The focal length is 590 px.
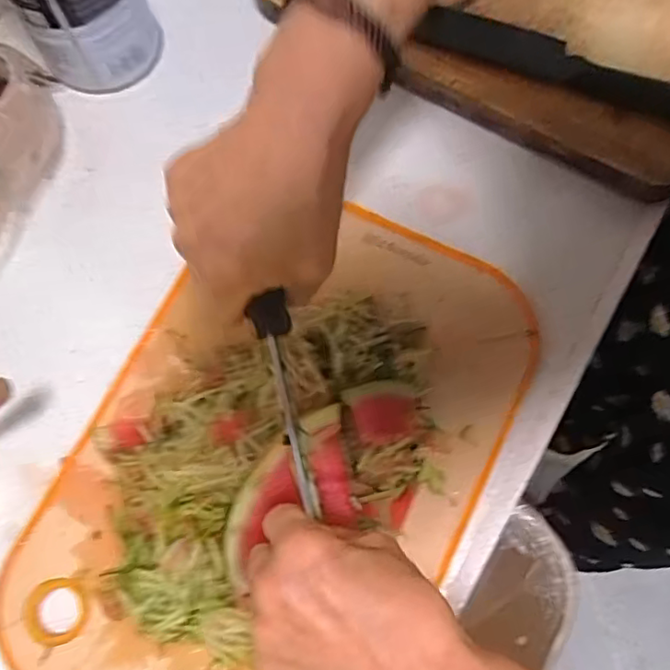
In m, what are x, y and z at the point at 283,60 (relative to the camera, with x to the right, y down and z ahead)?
(-0.019, -0.112, 0.267)

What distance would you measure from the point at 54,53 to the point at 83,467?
0.325 meters

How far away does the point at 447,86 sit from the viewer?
49.5cm

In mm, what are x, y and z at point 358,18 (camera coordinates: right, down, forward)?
(12, -126, 260)

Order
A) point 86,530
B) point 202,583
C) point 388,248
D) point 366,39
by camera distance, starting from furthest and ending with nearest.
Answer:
1. point 388,248
2. point 86,530
3. point 202,583
4. point 366,39

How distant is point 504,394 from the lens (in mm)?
419

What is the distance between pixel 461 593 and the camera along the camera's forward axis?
374 millimetres

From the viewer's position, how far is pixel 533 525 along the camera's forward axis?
17.09 inches

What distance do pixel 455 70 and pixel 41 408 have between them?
1.356ft

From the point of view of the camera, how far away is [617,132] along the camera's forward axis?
473 mm

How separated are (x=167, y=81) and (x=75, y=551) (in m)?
0.483

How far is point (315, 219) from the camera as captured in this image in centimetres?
28.2

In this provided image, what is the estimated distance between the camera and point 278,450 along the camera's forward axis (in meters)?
0.359

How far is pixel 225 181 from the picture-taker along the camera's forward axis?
28.5 centimetres

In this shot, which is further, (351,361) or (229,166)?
(351,361)

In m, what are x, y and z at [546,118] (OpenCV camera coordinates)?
(0.172, -0.169, 0.485)

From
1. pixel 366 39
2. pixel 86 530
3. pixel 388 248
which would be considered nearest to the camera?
pixel 366 39

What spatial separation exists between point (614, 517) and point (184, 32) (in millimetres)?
675

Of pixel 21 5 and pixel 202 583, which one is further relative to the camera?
pixel 21 5

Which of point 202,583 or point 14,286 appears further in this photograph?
point 14,286

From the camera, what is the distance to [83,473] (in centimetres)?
41.7

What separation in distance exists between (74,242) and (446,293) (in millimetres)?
297

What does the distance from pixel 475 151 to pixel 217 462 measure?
0.327 m
